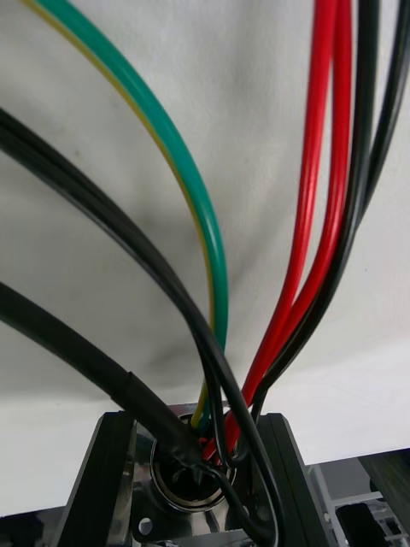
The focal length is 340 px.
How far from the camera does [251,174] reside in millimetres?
62

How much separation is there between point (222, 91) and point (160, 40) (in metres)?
0.011

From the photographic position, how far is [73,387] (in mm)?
96

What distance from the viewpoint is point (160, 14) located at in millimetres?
45

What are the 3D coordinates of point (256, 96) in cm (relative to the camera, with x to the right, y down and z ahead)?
(0.9, -2.8, 5.3)

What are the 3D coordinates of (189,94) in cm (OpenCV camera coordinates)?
(-0.2, -2.8, 5.2)

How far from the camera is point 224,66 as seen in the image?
5.0cm

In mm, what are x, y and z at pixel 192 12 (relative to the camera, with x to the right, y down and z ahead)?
(-1, -36, 45)

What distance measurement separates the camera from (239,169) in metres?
0.061

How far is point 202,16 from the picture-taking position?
0.046m

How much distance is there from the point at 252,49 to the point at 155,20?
0.56 inches

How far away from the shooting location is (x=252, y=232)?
70mm

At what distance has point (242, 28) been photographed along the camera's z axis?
1.86 inches

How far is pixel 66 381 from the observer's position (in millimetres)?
94
